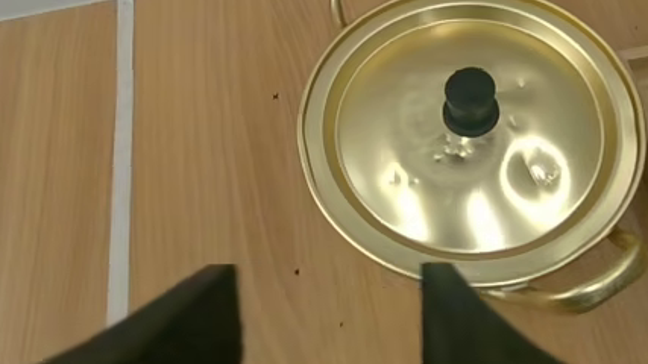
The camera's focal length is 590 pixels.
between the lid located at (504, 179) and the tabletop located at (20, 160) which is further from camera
the tabletop
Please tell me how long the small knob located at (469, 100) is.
about 3 centimetres
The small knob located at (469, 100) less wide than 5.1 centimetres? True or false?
true
